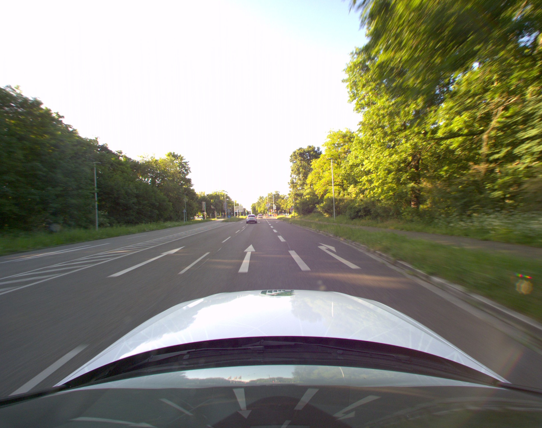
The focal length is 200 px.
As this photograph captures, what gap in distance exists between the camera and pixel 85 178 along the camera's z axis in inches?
903

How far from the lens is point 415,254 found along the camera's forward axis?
5.34m

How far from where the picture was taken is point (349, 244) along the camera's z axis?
10112 mm

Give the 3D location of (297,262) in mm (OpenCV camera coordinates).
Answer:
(699, 1544, 6331)

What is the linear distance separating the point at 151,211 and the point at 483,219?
147 ft

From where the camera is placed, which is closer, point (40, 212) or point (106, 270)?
point (106, 270)

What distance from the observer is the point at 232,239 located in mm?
12683

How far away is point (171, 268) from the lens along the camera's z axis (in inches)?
235

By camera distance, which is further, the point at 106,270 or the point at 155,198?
the point at 155,198

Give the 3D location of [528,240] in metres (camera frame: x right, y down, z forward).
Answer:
(8.23, 0.87, 6.58)

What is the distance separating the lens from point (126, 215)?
32.9 metres

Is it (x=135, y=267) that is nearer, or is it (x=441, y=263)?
(x=441, y=263)

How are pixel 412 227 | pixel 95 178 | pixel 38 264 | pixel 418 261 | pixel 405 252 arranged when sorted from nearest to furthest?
1. pixel 418 261
2. pixel 405 252
3. pixel 38 264
4. pixel 412 227
5. pixel 95 178

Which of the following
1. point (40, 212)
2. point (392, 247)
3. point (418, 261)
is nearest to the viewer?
point (418, 261)

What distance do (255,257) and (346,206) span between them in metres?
22.0

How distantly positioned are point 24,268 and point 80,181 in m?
21.2

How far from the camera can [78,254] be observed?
9157 millimetres

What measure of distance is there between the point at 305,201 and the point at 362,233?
43.2 meters

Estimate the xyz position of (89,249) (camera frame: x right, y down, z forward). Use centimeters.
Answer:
(-982, 193, 1073)

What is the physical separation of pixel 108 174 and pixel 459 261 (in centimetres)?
4288

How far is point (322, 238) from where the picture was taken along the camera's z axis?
12388 mm

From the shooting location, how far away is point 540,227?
6.57 meters

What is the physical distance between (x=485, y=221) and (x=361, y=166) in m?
11.4
